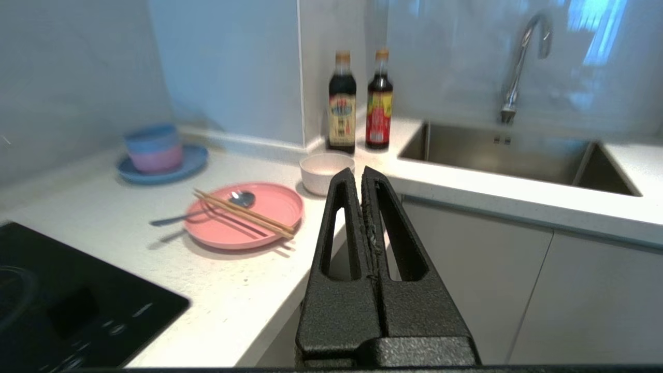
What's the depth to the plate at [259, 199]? 25.5 in
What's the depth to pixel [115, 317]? 15.9 in
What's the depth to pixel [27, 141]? 25.5 in
